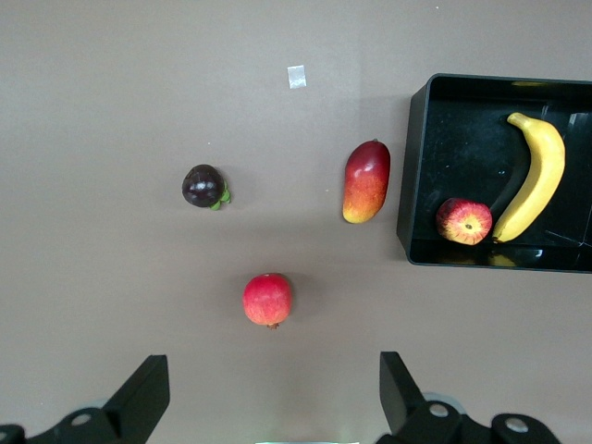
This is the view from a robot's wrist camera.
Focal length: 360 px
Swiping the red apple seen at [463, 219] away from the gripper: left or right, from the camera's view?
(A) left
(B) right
B
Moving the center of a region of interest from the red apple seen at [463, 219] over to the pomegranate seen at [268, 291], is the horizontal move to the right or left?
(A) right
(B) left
B
